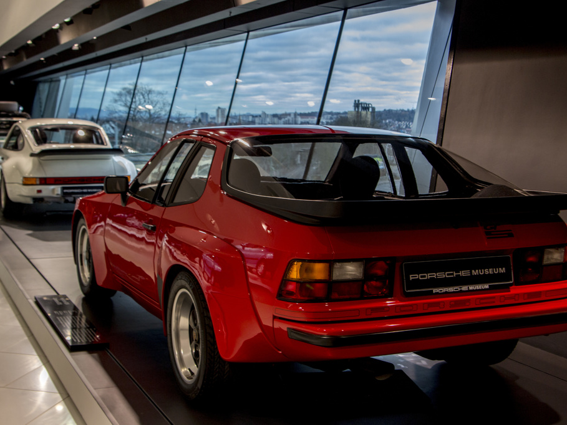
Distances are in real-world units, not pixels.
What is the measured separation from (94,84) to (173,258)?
21.3 metres

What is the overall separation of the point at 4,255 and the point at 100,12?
20.5 ft

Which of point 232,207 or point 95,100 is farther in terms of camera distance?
point 95,100

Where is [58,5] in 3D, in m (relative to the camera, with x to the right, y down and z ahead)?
(-3.96, -3.63, 10.01)

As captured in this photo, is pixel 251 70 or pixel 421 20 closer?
pixel 421 20

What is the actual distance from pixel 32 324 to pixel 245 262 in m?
2.74

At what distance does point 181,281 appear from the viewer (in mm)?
2996

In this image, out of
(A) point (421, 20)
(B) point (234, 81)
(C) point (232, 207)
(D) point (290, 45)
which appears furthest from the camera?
(B) point (234, 81)

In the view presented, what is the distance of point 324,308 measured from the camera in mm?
2332

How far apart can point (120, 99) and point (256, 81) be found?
972 centimetres

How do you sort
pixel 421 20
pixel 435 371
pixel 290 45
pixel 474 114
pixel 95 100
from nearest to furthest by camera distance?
pixel 435 371 < pixel 474 114 < pixel 421 20 < pixel 290 45 < pixel 95 100

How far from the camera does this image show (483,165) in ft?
15.3

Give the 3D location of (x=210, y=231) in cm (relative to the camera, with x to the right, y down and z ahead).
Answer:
(-36, 9, 280)

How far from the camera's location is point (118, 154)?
8.94 m

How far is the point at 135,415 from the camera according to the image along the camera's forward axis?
2906mm

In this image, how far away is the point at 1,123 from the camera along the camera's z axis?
1543 cm

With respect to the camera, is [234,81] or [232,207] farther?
[234,81]

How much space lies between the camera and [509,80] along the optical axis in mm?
4439

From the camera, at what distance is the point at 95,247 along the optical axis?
14.5 feet

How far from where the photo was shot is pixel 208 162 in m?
3.39

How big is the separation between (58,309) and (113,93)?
17008 mm

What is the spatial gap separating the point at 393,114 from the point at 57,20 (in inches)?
305

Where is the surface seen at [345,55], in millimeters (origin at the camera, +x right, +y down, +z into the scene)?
(957, -2407, 8735)
